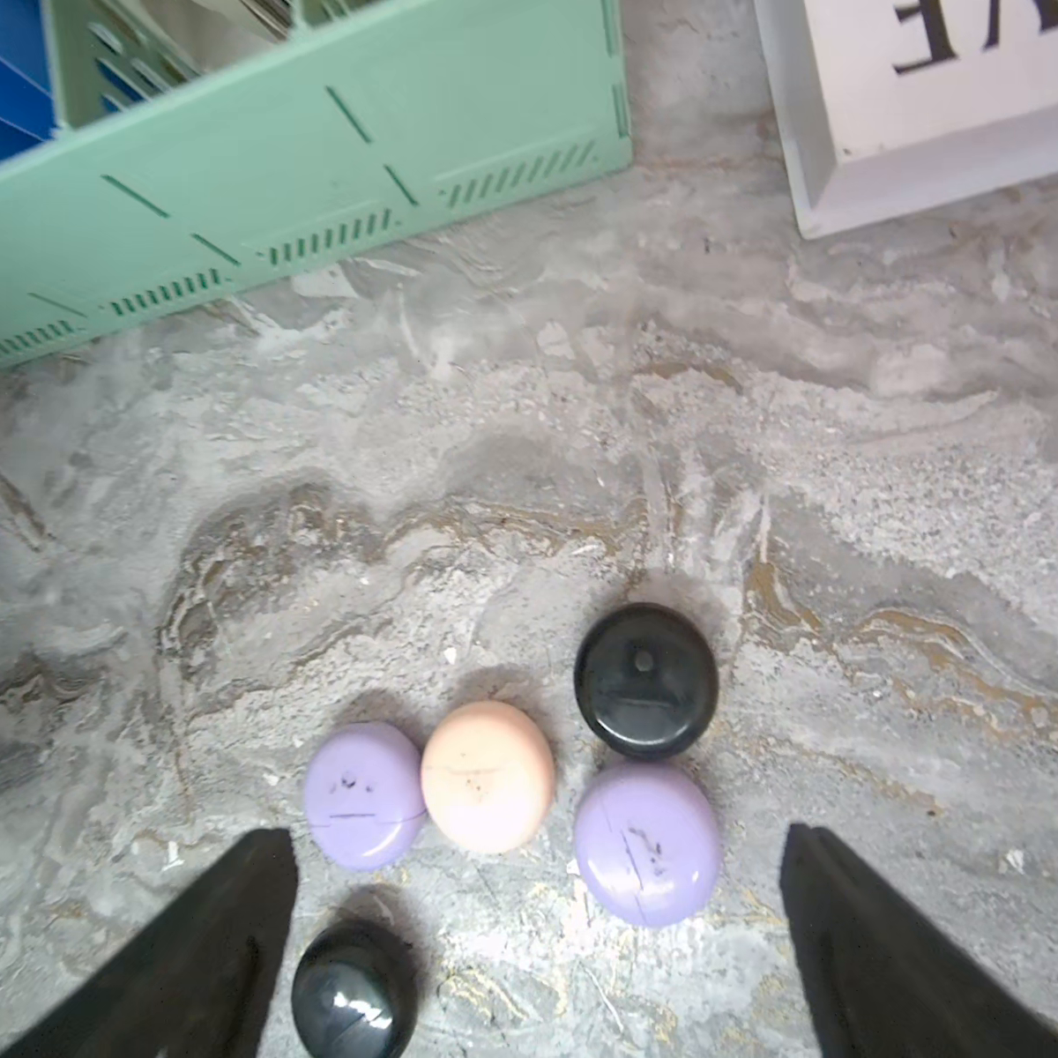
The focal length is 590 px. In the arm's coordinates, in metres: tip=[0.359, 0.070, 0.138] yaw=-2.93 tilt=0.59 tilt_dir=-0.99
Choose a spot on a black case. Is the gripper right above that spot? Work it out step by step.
Black case: pixel (644, 681)
Spot straight below the gripper: (621, 710)
Offset right in the image ≈ 0.008 m
Offset up in the image ≈ 0.009 m
Image right, in the arm's axes = (cos(yaw), sin(yaw)) = (cos(-2.93), sin(-2.93)) = (-0.978, -0.210)
Image up, in the arm's axes = (-sin(yaw), cos(yaw)) = (0.210, -0.978)
Move = offset right × image right + offset up × image up = 0.008 × (-0.978, -0.210) + 0.009 × (0.210, -0.978) = (-0.006, -0.010) m
Goal = tip + move = (0.359, 0.070) + (-0.006, -0.010) = (0.353, 0.060) m
Length of the move = √((-0.006)² + (-0.010)²) = 0.012 m
Lined up (within 0.02 m)? 0.012 < 0.02, so yes
